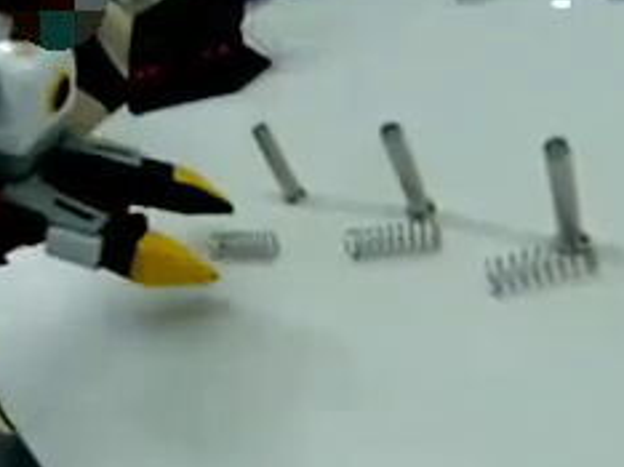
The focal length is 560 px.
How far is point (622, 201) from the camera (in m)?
0.265
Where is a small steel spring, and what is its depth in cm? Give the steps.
Position in the image: (396, 238)
Edge pixels: (345, 244), (440, 234)
Size in the image = √((440 − 345)² + (244 − 234)²) = 96 px
Real size ≈ 5.2 cm
Depth = focal length × real size ÷ size in the image = 560 × 5.2 ÷ 96 = 30.3 cm
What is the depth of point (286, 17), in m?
0.810
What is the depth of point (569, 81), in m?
0.371
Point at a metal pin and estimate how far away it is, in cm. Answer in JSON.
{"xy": [294, 193], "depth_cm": 37.4}
